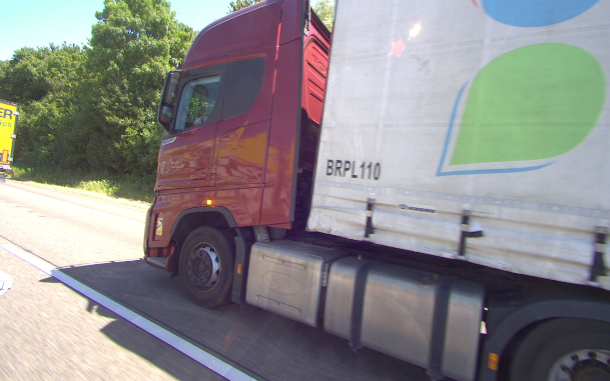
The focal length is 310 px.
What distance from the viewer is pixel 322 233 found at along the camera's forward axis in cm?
299

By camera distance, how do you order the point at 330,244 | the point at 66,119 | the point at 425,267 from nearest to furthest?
1. the point at 330,244
2. the point at 425,267
3. the point at 66,119

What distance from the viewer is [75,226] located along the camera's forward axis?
27.0ft

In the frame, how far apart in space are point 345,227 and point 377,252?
0.66 m

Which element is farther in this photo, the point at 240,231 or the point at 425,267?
the point at 425,267

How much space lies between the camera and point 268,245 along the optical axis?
3.39 meters

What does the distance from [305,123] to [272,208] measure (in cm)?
90

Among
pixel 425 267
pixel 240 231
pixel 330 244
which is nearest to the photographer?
pixel 330 244

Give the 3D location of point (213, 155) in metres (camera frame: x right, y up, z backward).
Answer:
(-1.15, 0.52, -3.86)

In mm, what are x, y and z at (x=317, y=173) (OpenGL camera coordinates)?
(107, 237, -3074)

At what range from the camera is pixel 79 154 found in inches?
1133

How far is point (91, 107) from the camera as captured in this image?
988 inches

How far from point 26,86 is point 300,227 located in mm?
61468

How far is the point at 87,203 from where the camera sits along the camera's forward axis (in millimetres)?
14506

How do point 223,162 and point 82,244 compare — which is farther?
point 82,244

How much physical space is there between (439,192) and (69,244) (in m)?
7.00

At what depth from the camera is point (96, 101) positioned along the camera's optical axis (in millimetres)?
24574

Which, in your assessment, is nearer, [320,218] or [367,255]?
[320,218]

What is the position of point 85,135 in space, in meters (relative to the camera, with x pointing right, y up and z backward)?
(-19.75, 5.48, -28.02)

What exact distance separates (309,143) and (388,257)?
1.37 meters

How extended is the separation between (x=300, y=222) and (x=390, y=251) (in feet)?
2.99

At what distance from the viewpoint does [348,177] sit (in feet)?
9.47

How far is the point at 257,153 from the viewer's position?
11.3 ft
